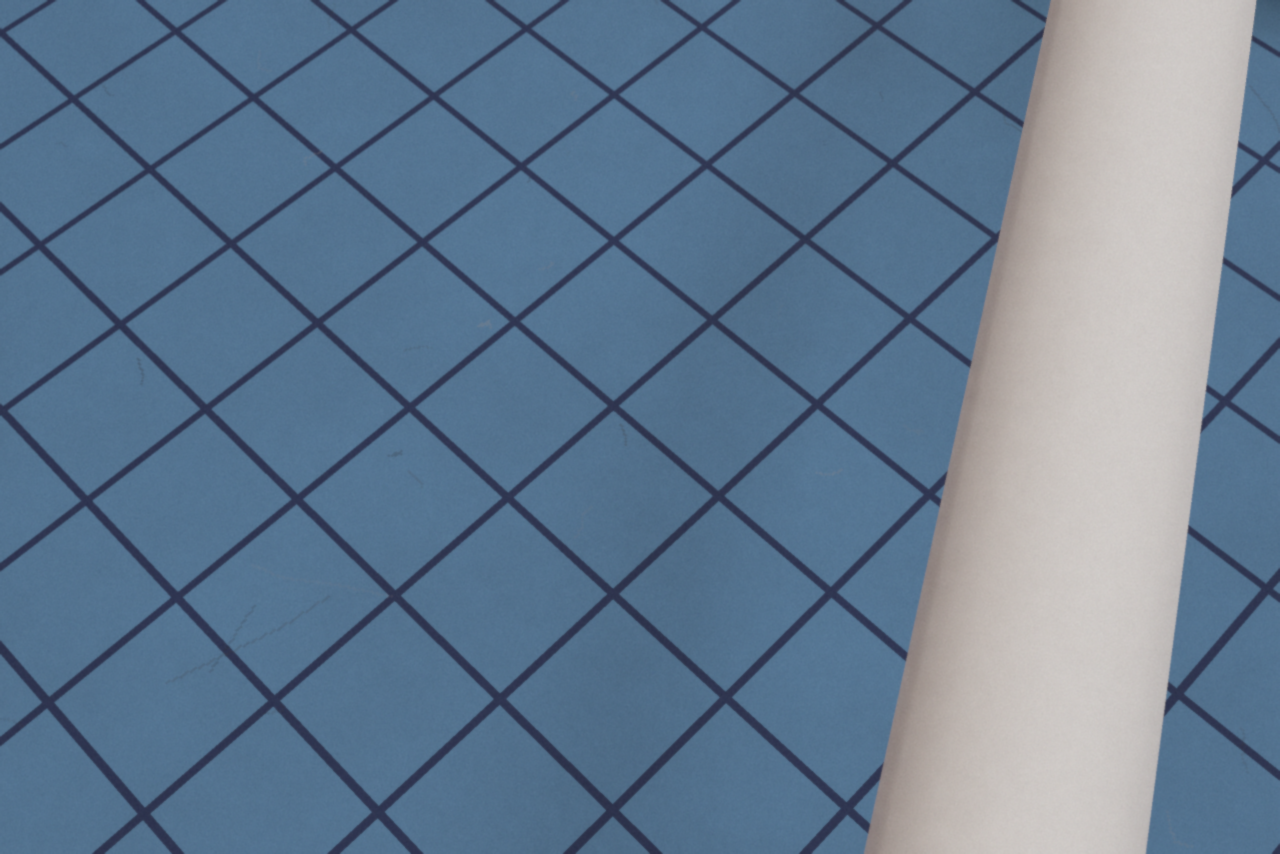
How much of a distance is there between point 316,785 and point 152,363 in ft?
0.37

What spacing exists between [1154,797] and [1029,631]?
235 mm

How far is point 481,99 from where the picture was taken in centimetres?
40.5

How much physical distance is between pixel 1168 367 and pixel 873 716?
0.723 feet

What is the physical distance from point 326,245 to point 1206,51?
0.28 meters

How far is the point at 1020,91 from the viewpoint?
1.331ft

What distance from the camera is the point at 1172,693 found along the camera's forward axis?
1.062 ft

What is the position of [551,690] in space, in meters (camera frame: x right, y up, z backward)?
(-0.019, -0.055, -0.325)

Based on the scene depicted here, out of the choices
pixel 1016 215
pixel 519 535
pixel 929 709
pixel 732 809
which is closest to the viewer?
pixel 929 709

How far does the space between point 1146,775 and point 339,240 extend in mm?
311

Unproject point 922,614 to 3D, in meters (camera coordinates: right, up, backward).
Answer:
(0.020, -0.013, -0.108)

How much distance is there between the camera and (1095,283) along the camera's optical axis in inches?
4.46

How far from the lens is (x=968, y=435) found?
0.11 m

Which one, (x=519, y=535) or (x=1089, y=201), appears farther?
(x=519, y=535)

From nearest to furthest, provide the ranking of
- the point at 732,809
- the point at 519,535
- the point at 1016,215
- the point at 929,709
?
the point at 929,709 < the point at 1016,215 < the point at 732,809 < the point at 519,535

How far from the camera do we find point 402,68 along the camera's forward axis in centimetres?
41.0

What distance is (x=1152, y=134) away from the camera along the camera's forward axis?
0.12m

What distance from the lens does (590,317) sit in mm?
371

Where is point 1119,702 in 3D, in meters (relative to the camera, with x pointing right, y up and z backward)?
(0.031, -0.018, -0.099)

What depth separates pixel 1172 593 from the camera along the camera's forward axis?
0.10 meters

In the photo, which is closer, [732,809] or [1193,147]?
[1193,147]

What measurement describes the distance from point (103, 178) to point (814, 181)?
7.10 inches

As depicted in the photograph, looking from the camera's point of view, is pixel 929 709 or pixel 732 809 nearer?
pixel 929 709
